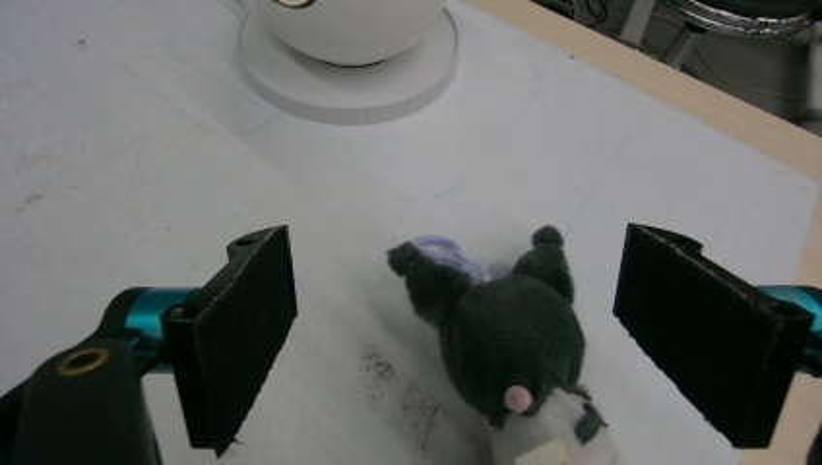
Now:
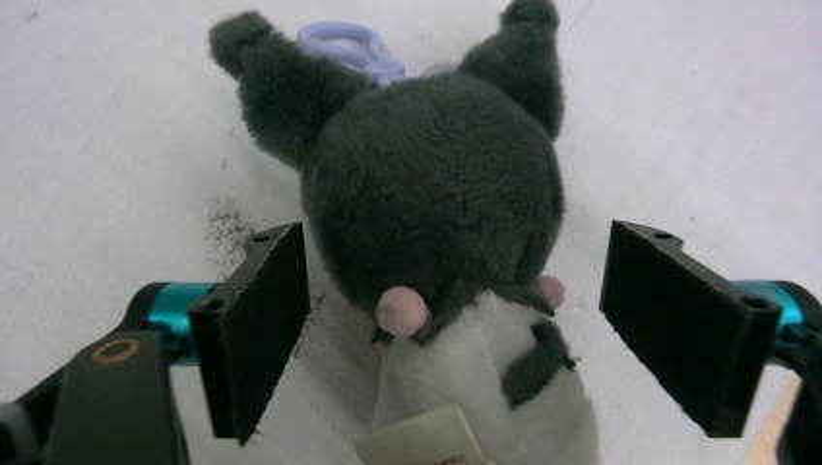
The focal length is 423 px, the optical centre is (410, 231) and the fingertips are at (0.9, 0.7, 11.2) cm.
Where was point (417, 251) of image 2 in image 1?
[522, 366]
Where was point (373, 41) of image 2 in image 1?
[457, 248]
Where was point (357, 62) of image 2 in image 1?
[456, 264]
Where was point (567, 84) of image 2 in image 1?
[574, 275]
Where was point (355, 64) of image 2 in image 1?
[455, 265]
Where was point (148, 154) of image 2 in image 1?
[318, 316]
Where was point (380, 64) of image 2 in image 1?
[469, 264]
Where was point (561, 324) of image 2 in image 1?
[595, 403]
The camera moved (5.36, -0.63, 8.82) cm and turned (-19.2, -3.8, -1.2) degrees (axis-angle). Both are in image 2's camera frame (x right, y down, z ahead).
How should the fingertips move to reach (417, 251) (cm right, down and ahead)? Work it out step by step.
Match in image 1: (522, 366)
Lens distortion: small
With the camera's turn undone = (522, 366) rotated by (19.2, 3.8, 1.2) degrees = (545, 224)
Shift in x = 545 - 417 = 128 px
Pixels from centre = 545 - 410 = 135 px
Depth = (focal length × move right - pixels from centre × move ahead) / shift = (423 × 5.36 - 135 × 8.82) / 128 = (2267.28 - 1190.7) / 128 = 1076.58 / 128 = 8.4 cm
Right of the camera = (x - centre x) × depth / focal length = (417 - 410) × 8.4 / 423 = 0.1 cm
Down from the camera = (y - centre y) × depth / focal length = (251 - 231) × 8.4 / 423 = 0.4 cm
Offset = (right, down, depth) - fingertips = (0.1, 0.4, 8.4) - (0.9, 0.7, 11.2) = (-0.8, -0.3, -2.8) cm
Would closing now pinch that exact spot? maybe
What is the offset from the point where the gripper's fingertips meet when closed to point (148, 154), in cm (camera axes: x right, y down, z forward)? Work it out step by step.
Match in image 1: (318, 316)
Lens distortion: small
With the camera's turn undone = (318, 316) rotated by (19.2, 3.8, 1.2) degrees = (348, 171)
Shift in x = 348 - 148 = 200 px
Pixels from centre = 348 - 410 = -62 px
Depth = (focal length × move right - pixels from centre × move ahead) / shift = (423 × 5.36 - (-62) × 8.82) / 200 = (2267.28 - (-546.84)) / 200 = 2814.12 / 200 = 14.1 cm
Right of the camera = (x - centre x) × depth / focal length = (148 - 410) × 14.1 / 423 = -8.7 cm
Down from the camera = (y - centre y) × depth / focal length = (154 - 231) × 14.1 / 423 = -2.6 cm
Offset = (right, down, depth) - fingertips = (-8.7, -2.6, 14.1) - (0.9, 0.7, 11.2) = (-9.6, -3.3, 2.9) cm
Would closing now pinch that exact spot? no
